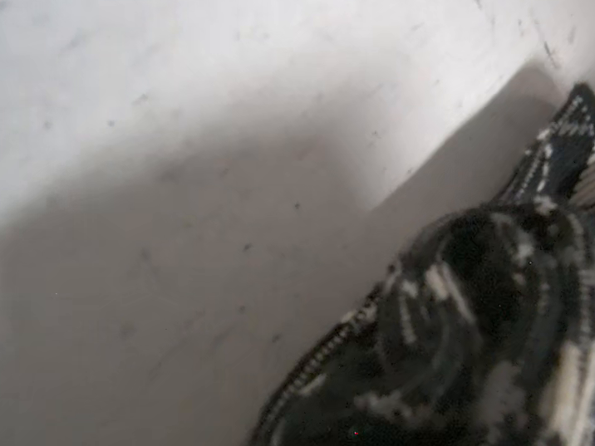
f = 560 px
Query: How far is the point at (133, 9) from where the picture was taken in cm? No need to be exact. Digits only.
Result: 8
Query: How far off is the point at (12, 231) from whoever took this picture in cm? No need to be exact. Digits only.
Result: 7
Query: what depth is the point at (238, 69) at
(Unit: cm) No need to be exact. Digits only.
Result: 9
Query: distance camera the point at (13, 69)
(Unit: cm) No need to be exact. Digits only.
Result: 7
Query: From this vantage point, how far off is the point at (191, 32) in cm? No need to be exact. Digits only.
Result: 8
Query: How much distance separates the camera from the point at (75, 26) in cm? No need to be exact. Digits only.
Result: 8
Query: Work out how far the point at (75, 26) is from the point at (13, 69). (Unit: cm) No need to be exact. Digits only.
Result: 1
